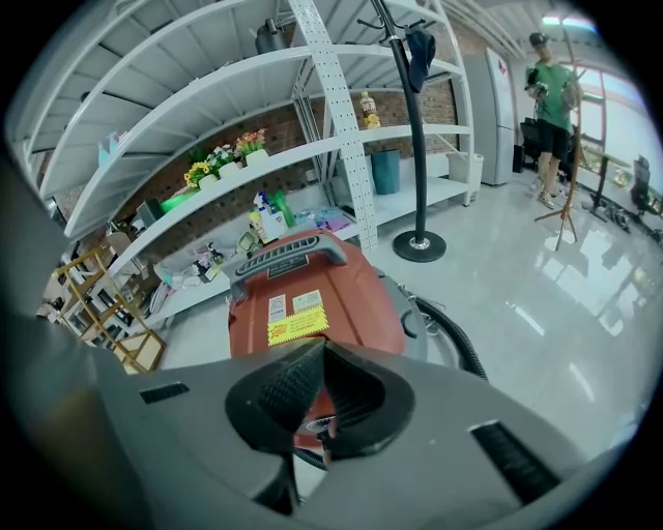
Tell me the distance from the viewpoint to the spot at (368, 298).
approx. 0.153 metres

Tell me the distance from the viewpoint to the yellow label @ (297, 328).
approx. 0.137 metres

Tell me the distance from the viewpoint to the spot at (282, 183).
approx. 1.140 metres

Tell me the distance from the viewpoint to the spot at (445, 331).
approx. 0.419 metres

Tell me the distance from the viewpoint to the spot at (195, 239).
approx. 1.125 metres

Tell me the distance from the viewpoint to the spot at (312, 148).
approx. 0.543 metres

